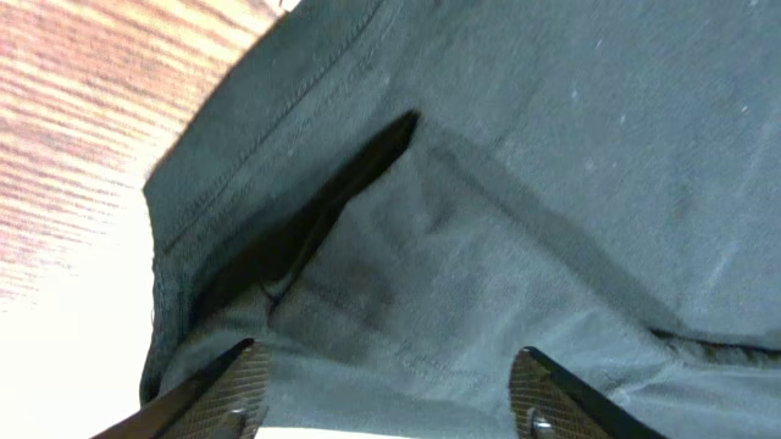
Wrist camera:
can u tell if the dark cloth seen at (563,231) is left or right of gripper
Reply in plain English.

To grasp the dark cloth seen at (563,231), the jaws have to slide right.

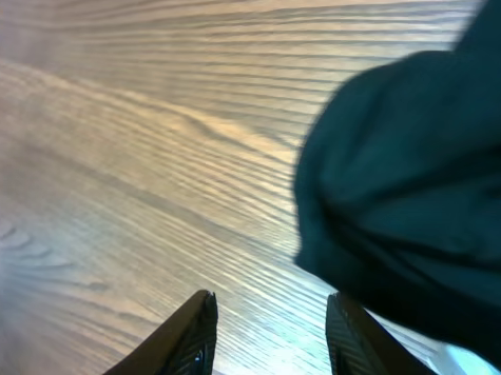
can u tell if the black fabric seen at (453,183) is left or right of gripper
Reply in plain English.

To grasp the black fabric seen at (453,183), the jaws have to slide right.

